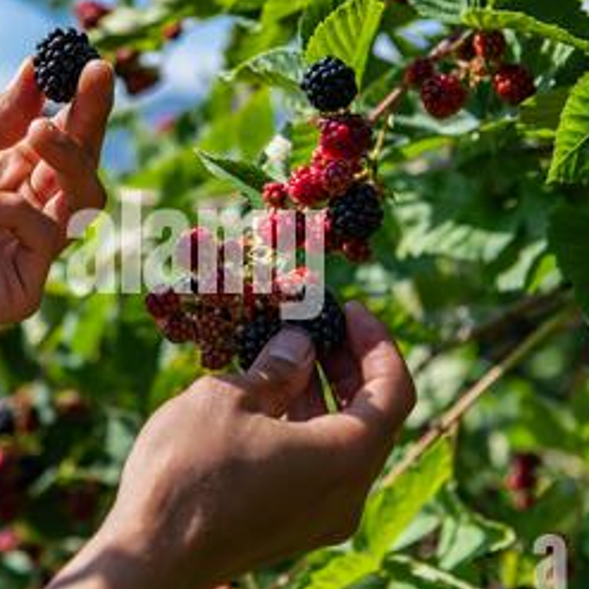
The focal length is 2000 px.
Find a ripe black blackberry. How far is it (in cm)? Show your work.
Location: (63, 63)
Edge pixels: (48, 96), (75, 29)
Span in the image = √((75 − 48)² + (96 − 29)²) = 72 px
Physical span ≈ 2.3 cm
Distance from the camera = focal length × physical span / span in the image = 2000 × 2.3 / 72 = 63.9 cm
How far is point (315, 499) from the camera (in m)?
0.57
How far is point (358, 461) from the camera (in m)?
0.57
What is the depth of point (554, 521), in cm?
80.0
